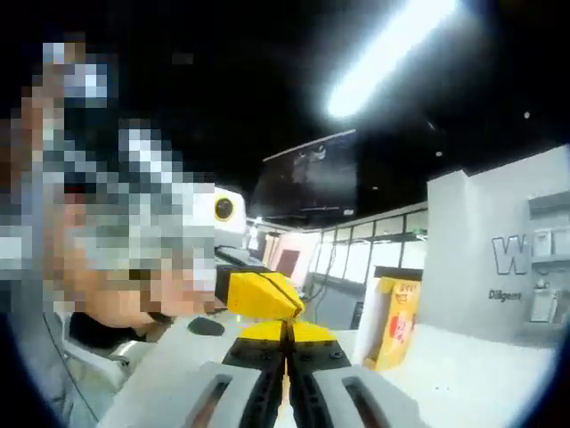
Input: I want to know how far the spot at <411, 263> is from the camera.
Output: I'd estimate 3132mm.
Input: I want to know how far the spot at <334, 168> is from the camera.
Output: I'd estimate 659mm.
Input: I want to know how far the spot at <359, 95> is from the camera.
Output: I'd estimate 1303mm.
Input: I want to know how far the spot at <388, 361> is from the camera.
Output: I'd estimate 334mm.
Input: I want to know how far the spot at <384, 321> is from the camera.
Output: I'd estimate 360mm.
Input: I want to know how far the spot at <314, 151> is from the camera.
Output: I'd estimate 749mm.
